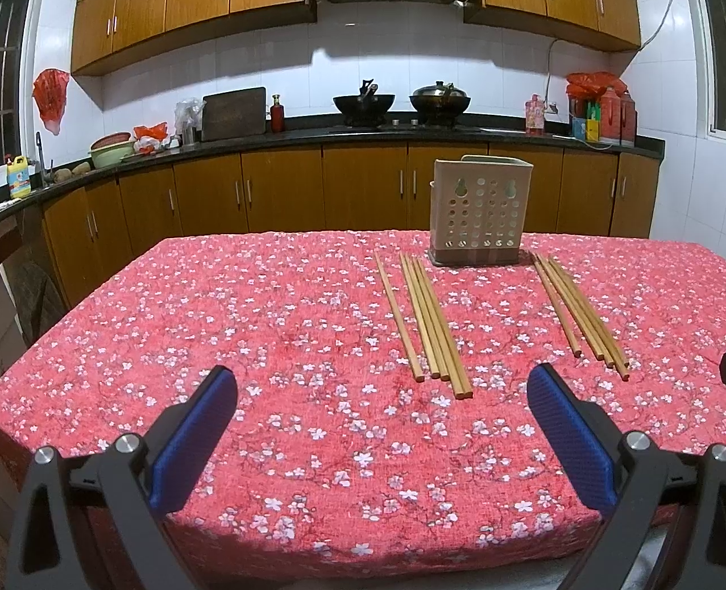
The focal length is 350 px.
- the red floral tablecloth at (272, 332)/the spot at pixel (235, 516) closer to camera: the spot at pixel (235, 516)
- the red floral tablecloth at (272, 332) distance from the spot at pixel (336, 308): 77 mm
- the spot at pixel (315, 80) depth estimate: 1761 mm
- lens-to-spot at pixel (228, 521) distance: 163 mm
